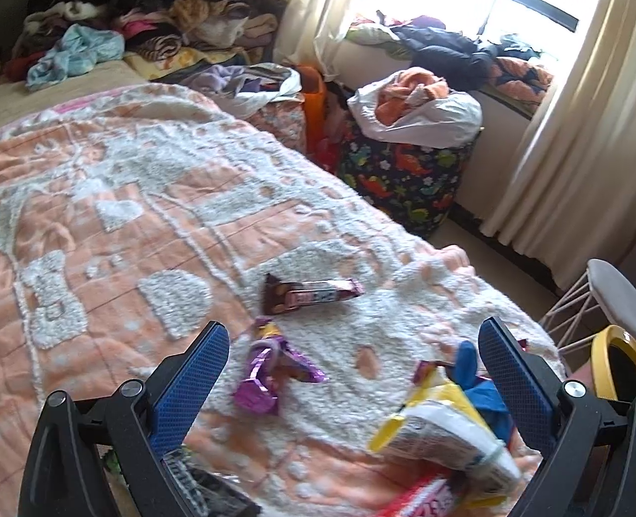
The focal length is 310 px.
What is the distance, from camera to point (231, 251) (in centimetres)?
24.6

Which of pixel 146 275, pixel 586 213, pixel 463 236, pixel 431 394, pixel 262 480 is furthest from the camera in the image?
pixel 463 236

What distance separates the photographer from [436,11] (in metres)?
1.42

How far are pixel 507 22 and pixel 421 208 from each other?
61.39 inches

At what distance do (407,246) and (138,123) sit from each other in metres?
0.44

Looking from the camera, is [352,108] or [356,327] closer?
[356,327]

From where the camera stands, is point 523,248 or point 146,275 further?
point 523,248

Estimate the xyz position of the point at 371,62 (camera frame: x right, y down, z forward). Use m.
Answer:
(0.254, -1.012, 1.341)

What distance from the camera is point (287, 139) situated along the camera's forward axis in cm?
125.8

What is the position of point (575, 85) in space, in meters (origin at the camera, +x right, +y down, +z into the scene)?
(0.938, -0.634, 0.695)

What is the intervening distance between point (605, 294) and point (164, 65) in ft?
5.99

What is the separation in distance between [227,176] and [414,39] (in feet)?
4.60

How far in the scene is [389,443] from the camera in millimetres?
159

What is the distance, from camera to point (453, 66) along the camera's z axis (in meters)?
1.04

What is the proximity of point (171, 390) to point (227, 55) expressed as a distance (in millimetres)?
1628

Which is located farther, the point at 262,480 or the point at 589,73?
the point at 589,73

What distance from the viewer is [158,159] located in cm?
32.9

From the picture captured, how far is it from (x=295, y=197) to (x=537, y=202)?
116.3 centimetres

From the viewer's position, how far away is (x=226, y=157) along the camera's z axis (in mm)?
366

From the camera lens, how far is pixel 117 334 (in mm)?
167

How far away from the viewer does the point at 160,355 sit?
169mm

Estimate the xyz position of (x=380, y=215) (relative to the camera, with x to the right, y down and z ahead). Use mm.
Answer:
(77, -53, 372)

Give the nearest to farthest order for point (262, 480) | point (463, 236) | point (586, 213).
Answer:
point (262, 480) → point (586, 213) → point (463, 236)
